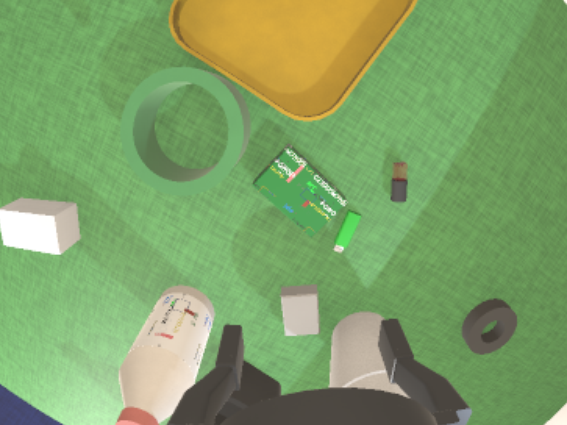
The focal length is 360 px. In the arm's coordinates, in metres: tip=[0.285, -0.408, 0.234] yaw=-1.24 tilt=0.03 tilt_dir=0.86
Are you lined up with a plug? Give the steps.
Plug: pixel (347, 230)
Spot straight below the gripper: (302, 223)
Error right in the picture ~ 0.041 m
Error up in the picture ~ -0.013 m
Picture right, in the arm's axes = (cos(yaw), sin(yaw)) = (cos(-1.24), sin(-1.24)) = (0.325, -0.946)
Picture up, in the arm's axes = (-sin(yaw), cos(yaw)) = (0.946, 0.325)
Move = error right * picture right + error up * picture up = 0.041 * (0.325, -0.946) + (-0.013) * (0.946, 0.325) = (0.001, -0.043) m
New position = tip + move = (0.285, -0.408) + (0.001, -0.043) = (0.286, -0.451) m
Distance to move = sqrt(0.001**2 + (-0.043)**2) = 0.043 m
Lined up (within 0.02 m)? 0.043 >= 0.02, so no
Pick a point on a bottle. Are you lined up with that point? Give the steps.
Bottle: pixel (163, 361)
Spot straight below the gripper: (302, 223)
Error right in the picture ~ -0.108 m
Error up in the picture ~ -0.076 m
Picture right, in the arm's axes = (cos(yaw), sin(yaw)) = (cos(-1.24), sin(-1.24)) = (0.325, -0.946)
Picture up, in the arm's axes = (-sin(yaw), cos(yaw)) = (0.946, 0.325)
Move = error right * picture right + error up * picture up = -0.108 * (0.325, -0.946) + (-0.076) * (0.946, 0.325) = (-0.107, 0.077) m
New position = tip + move = (0.285, -0.408) + (-0.107, 0.077) = (0.178, -0.331) m
Distance to move = sqrt((-0.107)**2 + 0.077**2) = 0.132 m
Lined up (within 0.02 m)? 0.132 >= 0.02, so no
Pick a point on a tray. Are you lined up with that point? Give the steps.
Tray: pixel (294, 3)
Spot straight below the gripper: (302, 223)
Error right in the picture ~ -0.004 m
Error up in the picture ~ 0.186 m
Picture right, in the arm's axes = (cos(yaw), sin(yaw)) = (cos(-1.24), sin(-1.24)) = (0.325, -0.946)
Picture up, in the arm's axes = (-sin(yaw), cos(yaw)) = (0.946, 0.325)
Move = error right * picture right + error up * picture up = -0.004 * (0.325, -0.946) + 0.186 * (0.946, 0.325) = (0.175, 0.064) m
New position = tip + move = (0.285, -0.408) + (0.175, 0.064) = (0.460, -0.344) m
Distance to move = sqrt(0.175**2 + 0.064**2) = 0.186 m
Lined up (within 0.02 m)? 0.186 >= 0.02, so no
